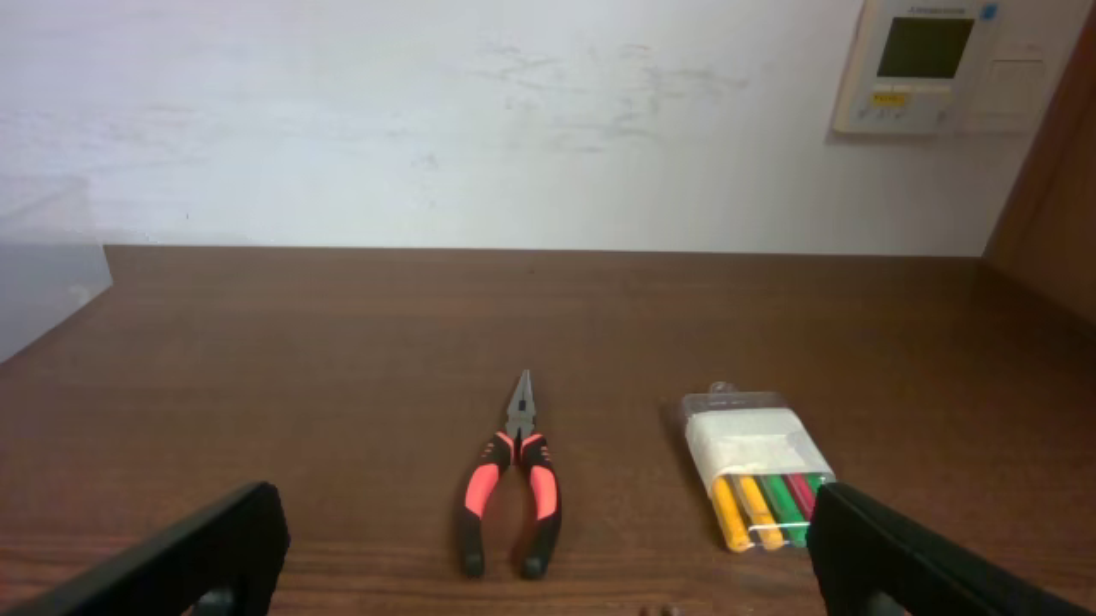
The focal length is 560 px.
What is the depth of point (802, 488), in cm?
29.7
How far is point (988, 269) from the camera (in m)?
0.633
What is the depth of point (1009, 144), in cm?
60.0
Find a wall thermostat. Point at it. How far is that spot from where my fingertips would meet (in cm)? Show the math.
Where the fingertips would meet: at (541, 510), depth ≈ 9.5 cm
Wall thermostat: at (922, 45), depth ≈ 54.2 cm
Forward = object depth − fingertip depth = 54.2 − 9.5 = 44.7 cm
Right of the fingertips ≈ 37.4 cm
Down from the fingertips ≈ -29.3 cm
Total distance = √(forward² + right² + down²) = √(44.7² + 37.4² + (-29.3)²) = 65.2 cm
